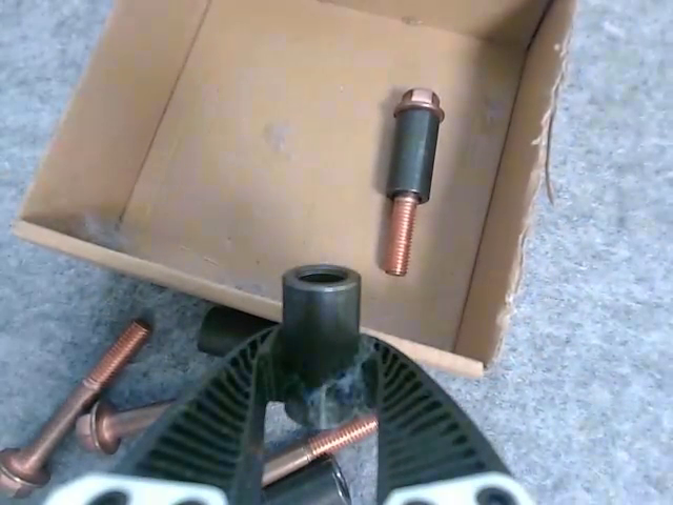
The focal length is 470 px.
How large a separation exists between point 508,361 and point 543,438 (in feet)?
0.098

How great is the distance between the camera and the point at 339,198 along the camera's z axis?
202 mm

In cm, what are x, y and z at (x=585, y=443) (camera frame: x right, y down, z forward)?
(8.8, 7.1, 17.7)

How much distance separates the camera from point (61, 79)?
0.736 feet

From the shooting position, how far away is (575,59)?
21.3 cm

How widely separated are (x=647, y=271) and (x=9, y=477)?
0.255 metres

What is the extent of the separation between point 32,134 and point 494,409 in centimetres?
23.4

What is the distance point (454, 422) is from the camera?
0.295 ft

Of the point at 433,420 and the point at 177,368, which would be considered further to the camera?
the point at 177,368

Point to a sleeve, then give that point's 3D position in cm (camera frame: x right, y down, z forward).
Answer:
(321, 305), at (-0.6, 1.2, 10.6)

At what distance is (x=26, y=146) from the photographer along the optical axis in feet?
0.712

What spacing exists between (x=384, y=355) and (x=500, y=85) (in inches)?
5.89

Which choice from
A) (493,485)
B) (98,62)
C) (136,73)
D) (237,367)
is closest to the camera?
(493,485)

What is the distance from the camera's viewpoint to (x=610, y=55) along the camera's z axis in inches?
8.34

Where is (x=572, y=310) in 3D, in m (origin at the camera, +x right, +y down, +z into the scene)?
(0.089, 0.023, 0.188)

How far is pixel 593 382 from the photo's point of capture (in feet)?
0.595

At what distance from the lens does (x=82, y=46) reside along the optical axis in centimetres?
22.8

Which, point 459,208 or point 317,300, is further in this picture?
point 459,208
